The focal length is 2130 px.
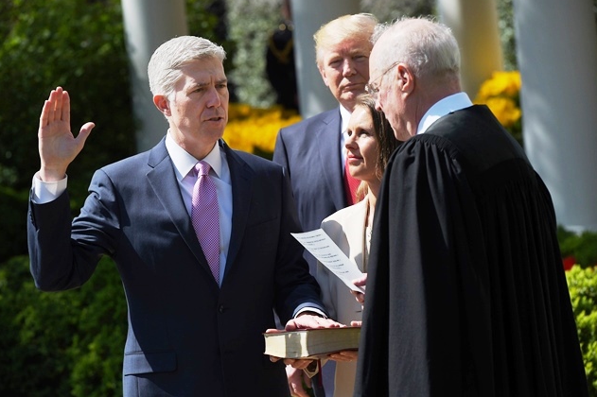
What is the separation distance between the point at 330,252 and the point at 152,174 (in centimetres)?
79

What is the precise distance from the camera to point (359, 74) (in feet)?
35.5

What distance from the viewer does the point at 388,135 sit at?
9.00 meters

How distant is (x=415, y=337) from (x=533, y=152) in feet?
33.8

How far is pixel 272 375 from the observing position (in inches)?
336

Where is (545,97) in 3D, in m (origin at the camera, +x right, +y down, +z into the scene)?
(1.92, -0.78, 16.56)

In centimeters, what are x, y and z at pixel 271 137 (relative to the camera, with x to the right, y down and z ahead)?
(-28, -63, 2200)

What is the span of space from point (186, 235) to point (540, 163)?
8900 millimetres

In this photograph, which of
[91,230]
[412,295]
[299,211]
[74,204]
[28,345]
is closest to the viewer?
[412,295]

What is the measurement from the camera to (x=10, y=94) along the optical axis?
20.6 m

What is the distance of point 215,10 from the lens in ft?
130

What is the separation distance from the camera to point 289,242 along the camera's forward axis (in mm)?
8773

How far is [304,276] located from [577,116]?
8.01 meters

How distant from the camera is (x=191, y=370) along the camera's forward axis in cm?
818

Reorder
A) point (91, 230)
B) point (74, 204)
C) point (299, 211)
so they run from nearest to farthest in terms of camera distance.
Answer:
point (91, 230) < point (299, 211) < point (74, 204)

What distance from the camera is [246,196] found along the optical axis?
856 centimetres

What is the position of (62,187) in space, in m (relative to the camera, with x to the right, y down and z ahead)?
(-0.87, -0.04, 7.88)

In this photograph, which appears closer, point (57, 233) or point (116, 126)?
point (57, 233)

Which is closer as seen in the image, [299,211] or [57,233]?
[57,233]

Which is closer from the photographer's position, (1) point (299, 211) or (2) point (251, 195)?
(2) point (251, 195)

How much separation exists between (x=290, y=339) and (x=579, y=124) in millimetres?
9018

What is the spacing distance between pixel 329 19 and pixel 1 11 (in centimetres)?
543

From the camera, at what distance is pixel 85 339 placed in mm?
15446
